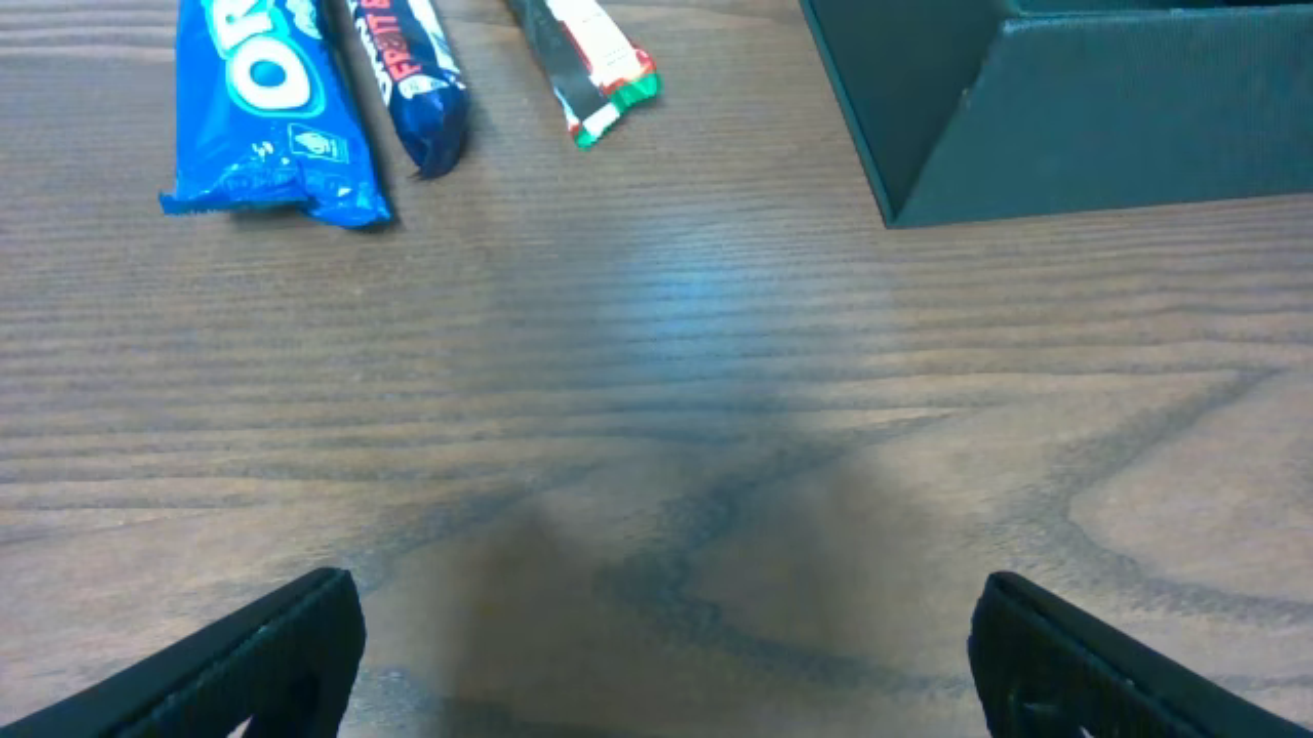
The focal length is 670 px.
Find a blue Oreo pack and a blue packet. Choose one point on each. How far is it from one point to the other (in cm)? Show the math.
Blue Oreo pack: at (271, 136), depth: about 19.5 cm
Blue packet: at (417, 72), depth: about 21.2 cm
Gap in the image plane: about 4.5 cm
Depth gap = 21.2 - 19.5 = 1.7 cm
Distance = sqrt(gap in the image plane^2 + depth gap^2) = sqrt(4.5^2 + 1.7^2) = 4.8 cm
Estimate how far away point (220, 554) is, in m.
0.170
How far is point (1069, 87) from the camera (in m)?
0.169
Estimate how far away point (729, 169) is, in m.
0.238
